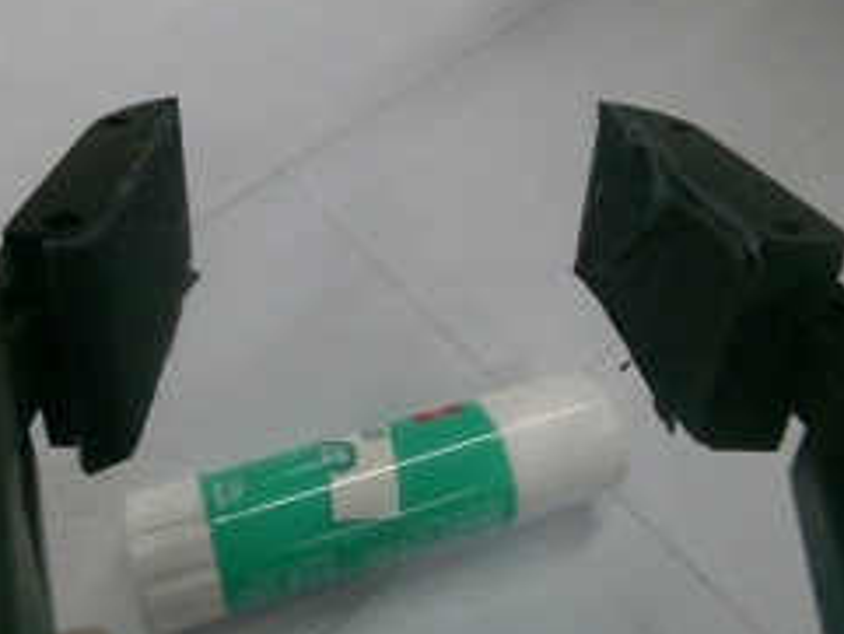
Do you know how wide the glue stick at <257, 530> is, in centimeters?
About 2.3 cm
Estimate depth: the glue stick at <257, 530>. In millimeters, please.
About 134 mm
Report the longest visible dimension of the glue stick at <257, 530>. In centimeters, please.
About 9.5 cm
